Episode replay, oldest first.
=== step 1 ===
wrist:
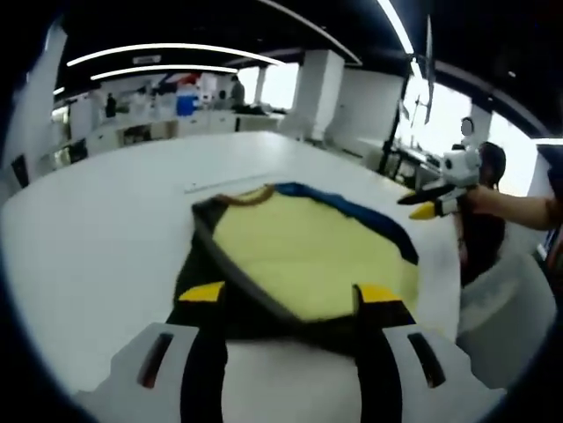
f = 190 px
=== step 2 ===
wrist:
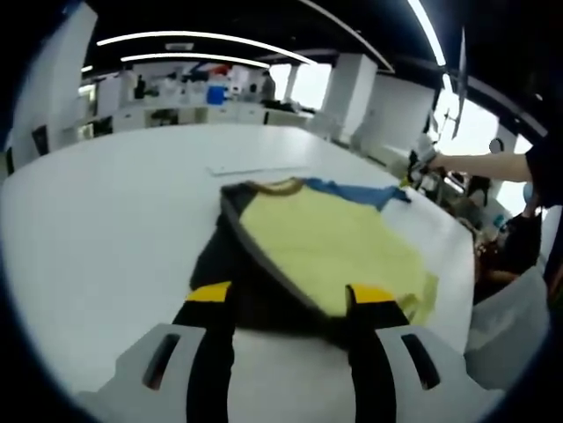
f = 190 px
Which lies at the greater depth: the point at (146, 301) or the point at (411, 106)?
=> The point at (411, 106)
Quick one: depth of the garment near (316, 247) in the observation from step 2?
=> 0.26 metres
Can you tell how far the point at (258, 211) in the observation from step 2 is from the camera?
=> 0.31 metres
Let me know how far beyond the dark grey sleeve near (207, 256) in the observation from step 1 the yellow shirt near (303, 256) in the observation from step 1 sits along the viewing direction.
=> 0.05 metres
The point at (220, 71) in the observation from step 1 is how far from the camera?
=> 4.83 metres
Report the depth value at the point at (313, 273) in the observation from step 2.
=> 0.21 metres
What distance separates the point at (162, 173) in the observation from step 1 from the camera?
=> 0.43 metres
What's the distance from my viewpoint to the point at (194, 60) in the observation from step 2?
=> 4.08 metres
